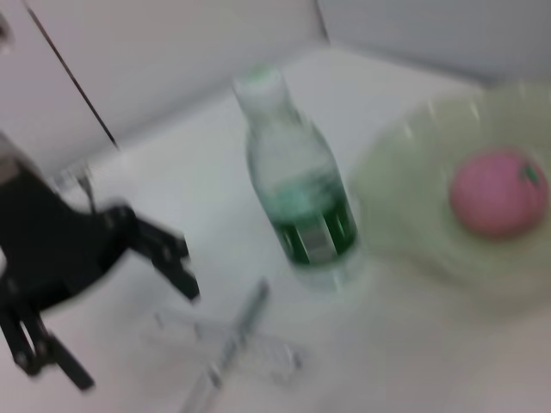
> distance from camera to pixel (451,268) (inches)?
14.9 inches
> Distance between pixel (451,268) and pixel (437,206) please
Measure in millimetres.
63 millimetres
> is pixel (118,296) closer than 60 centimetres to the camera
Yep
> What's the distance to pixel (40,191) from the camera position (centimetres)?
30.1 centimetres
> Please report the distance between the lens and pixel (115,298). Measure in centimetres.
47.4 centimetres
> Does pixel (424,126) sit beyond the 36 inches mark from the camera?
Nope
